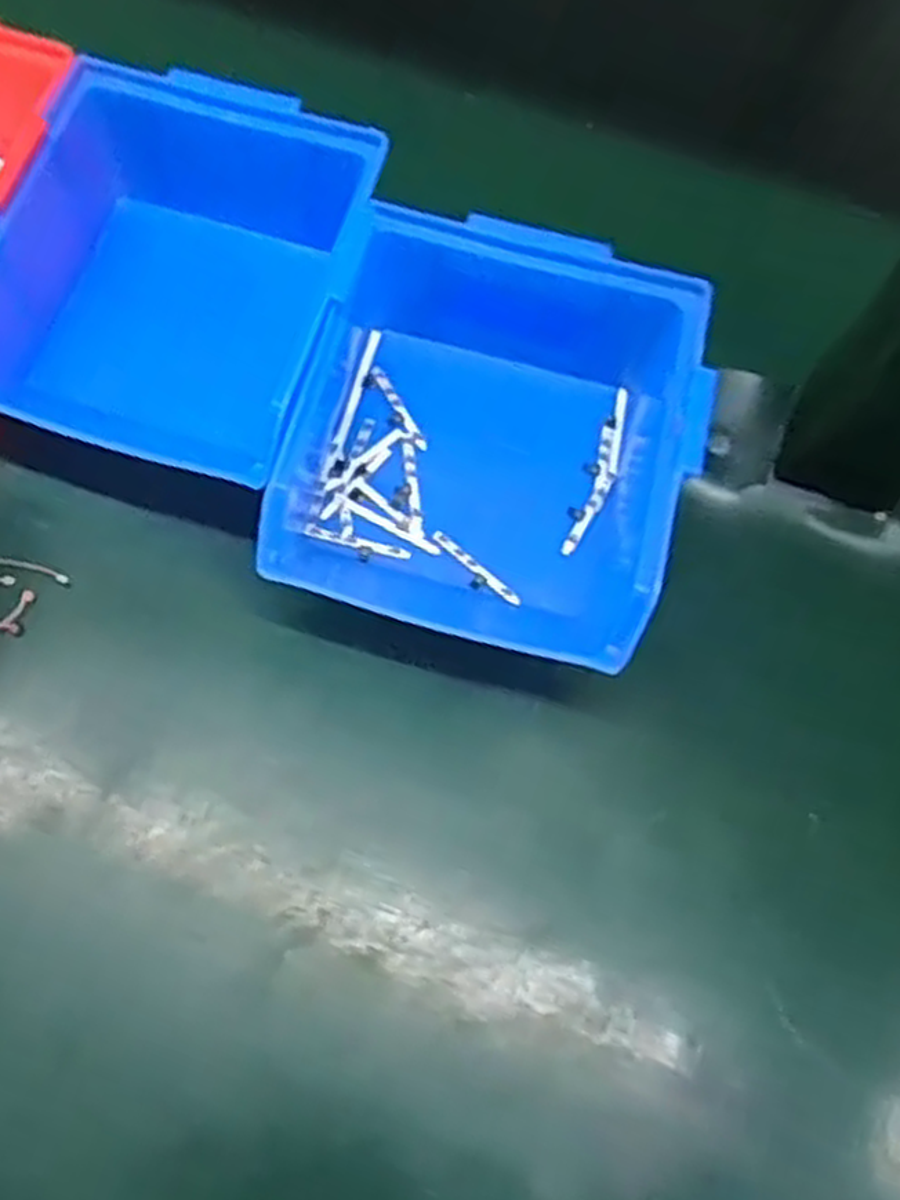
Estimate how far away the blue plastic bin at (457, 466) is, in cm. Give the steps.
Opposite edges: (553, 233), (433, 631)
Real span ≈ 14.4 cm
Span in pixels = √((553 − 433)² + (631 − 233)²) = 416 px
Focal length ≈ 1030 px
Depth = focal length × real span ÷ span in pixels = 1030 × 14.4 ÷ 416 = 35.7 cm
